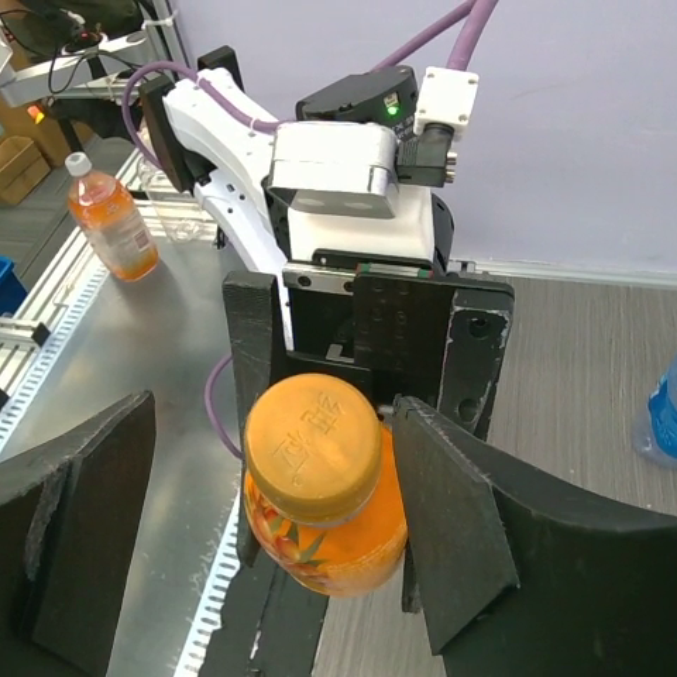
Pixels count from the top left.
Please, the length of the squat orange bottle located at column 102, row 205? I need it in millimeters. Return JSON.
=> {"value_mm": 202}
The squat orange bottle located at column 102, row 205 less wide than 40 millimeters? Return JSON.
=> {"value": false}
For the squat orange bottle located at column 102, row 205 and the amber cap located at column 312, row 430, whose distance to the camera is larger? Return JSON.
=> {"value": "squat orange bottle"}
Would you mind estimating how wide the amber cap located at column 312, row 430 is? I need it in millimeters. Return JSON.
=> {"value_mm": 37}
